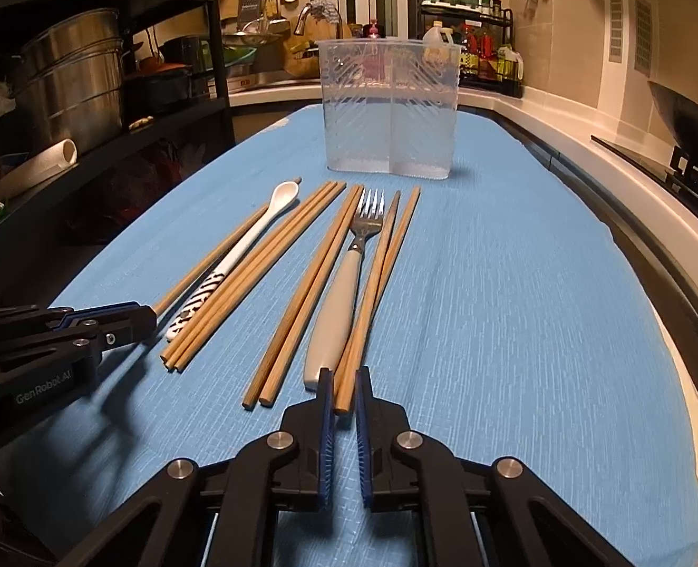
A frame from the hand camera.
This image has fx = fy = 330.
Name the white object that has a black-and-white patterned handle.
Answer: It is a spoon.
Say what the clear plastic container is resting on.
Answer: A blue-covered table
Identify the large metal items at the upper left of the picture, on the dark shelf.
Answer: Stacked metal pots
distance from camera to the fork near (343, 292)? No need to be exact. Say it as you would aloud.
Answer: One hundred seventy-seven millimetres
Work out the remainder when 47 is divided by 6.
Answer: The remainder is 5.
